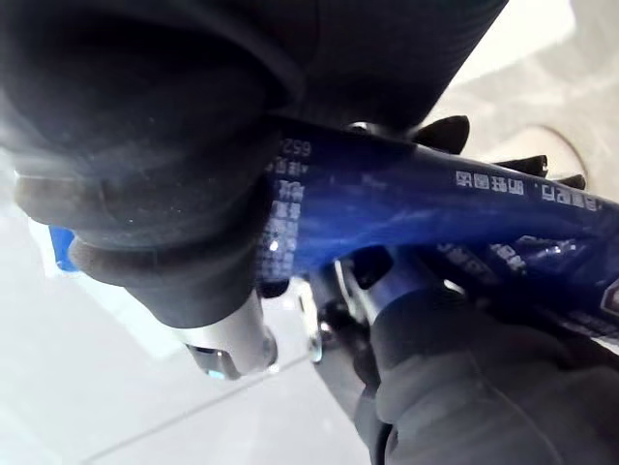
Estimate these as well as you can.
So how far away from us is the spot at (221, 369) in this picture?
=> approximately 0.090 meters
What's the 3D distance the spot at (394, 328) to the spot at (475, 309)?
=> approximately 0.026 meters
Does the spot at (496, 430) appear deeper in the image than the spot at (475, 309)? Write 1 for yes and 0 for no.
=> 0
From the camera's point of view, is the spot at (545, 416) more than 0.2 meters away? Write 1 for yes and 0 for no.
=> 0
The spot at (422, 32) from the spot at (496, 430), distance?
=> approximately 0.093 meters
Which is at less depth: the spot at (422, 32) or the spot at (394, 328)?
=> the spot at (422, 32)
